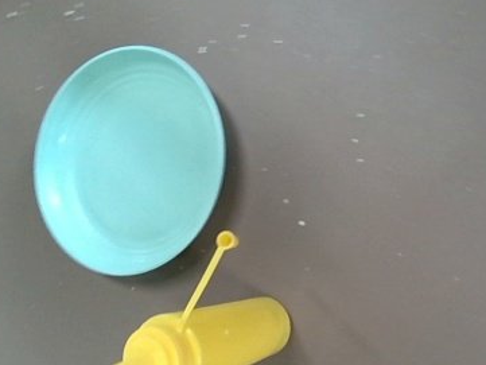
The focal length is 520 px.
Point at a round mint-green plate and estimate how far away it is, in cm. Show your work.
Pixel: (129, 148)
Edges: (129, 46), (129, 274)
Size in pixels = 274 - 46 = 228 px
True size ~ 19.7 cm
Depth = focal length * true size / size in pixels = 520 * 19.7 / 228 = 44.9 cm
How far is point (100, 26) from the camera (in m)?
0.49
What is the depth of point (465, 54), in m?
0.38
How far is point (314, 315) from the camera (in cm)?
41.3
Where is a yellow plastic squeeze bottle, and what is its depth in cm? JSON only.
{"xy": [186, 350], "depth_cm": 28.8}
